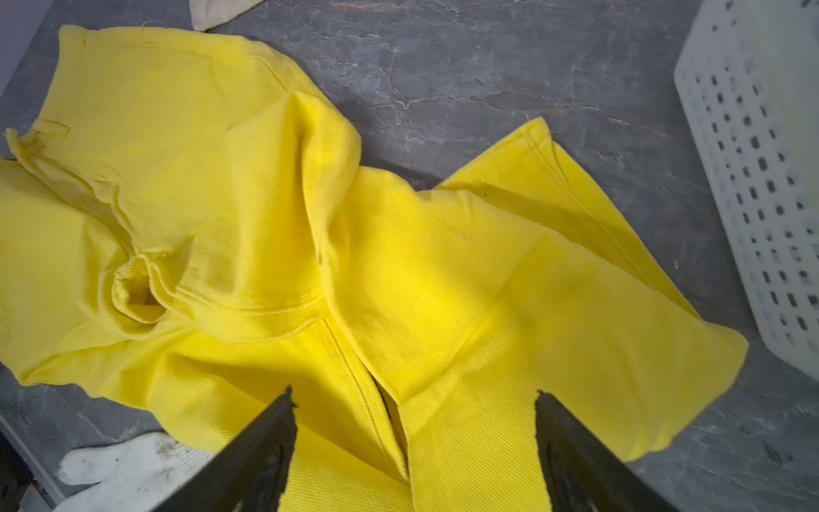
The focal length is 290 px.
How far is the white knit glove @ (140,468) displaced sideways from the gripper fingers? No need to be exact. Answer: 9 inches to the left.
Do we move right or left to line up with the cloth @ (220,265)? Answer: Left.
Forward distance along the tool axis, fingertips to the cloth @ (220,265)? No need to be exact. Answer: About 5 inches.
In this picture, the white plastic basket @ (746,73) is left of the gripper or right? Answer: Right.
Should the arm shift up or down, in the image from its camera, to be aimed at the white plastic basket @ (746,73)? Answer: Up.
what is distance of the white knit glove @ (140,468) to the camera
No need to be exact. Answer: About 10 inches.
How far is the white plastic basket @ (746,73) from where the picture was taken? No need to be exact. Answer: About 6 inches.
